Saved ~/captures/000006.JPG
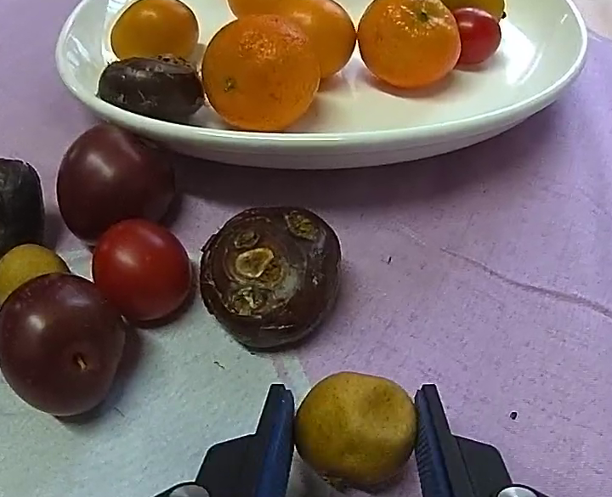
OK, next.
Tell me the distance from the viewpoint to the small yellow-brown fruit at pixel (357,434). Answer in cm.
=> 10.9 centimetres
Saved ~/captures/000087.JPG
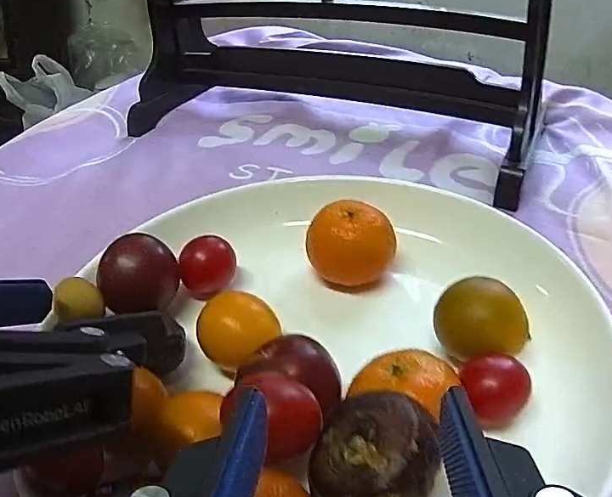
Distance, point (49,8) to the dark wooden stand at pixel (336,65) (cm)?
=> 132.2 centimetres
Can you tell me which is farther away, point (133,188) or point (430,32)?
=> point (430,32)
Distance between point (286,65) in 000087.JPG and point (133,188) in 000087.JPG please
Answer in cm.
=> 18.0 centimetres
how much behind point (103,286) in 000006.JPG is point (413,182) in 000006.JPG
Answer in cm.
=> 4.3 centimetres
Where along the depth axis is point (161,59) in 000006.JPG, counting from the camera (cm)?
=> 18.7 centimetres
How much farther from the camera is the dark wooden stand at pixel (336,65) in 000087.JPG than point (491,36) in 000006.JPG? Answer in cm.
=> 21.4 centimetres
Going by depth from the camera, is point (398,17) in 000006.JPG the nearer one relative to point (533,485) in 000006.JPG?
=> nope
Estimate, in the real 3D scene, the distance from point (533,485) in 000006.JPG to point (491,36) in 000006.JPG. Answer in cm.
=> 18.6 centimetres
